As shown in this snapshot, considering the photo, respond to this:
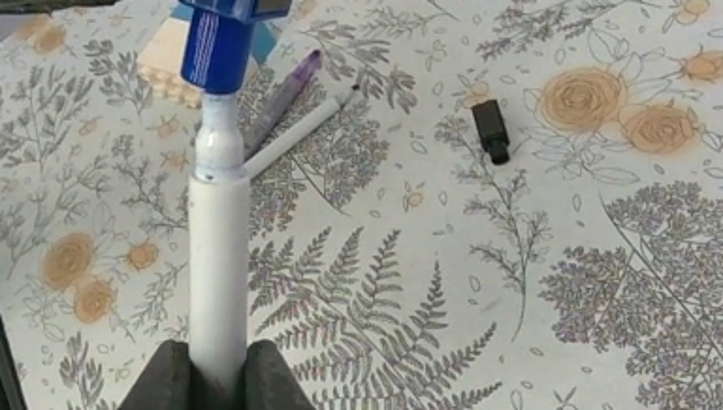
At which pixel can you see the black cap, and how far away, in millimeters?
[492,130], 415 millimeters

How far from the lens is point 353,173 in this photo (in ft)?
1.461

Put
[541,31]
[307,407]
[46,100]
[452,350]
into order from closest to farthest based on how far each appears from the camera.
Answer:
[307,407]
[452,350]
[541,31]
[46,100]

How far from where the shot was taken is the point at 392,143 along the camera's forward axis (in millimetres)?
448

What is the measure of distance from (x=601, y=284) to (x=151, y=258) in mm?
240

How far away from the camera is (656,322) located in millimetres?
354

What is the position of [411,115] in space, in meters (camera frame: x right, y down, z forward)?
(0.024, -0.047, 0.453)

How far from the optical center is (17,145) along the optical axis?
0.558 meters

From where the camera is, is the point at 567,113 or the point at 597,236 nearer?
the point at 597,236

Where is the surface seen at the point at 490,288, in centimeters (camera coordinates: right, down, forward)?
(5.7, 3.9, 38.4)

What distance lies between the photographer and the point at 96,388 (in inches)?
16.62

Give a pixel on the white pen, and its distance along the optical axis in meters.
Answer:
[223,269], 0.120 meters

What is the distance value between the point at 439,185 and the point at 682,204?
10.9 cm

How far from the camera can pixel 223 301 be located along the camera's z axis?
0.399 feet

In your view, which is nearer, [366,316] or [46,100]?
[366,316]

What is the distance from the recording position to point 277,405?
4.15 inches

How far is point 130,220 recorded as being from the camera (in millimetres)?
481

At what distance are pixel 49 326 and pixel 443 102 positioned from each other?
25.8 cm

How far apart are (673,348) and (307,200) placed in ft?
0.629

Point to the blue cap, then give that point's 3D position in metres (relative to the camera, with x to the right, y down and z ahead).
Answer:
[219,53], at (-0.019, -0.020, 0.107)
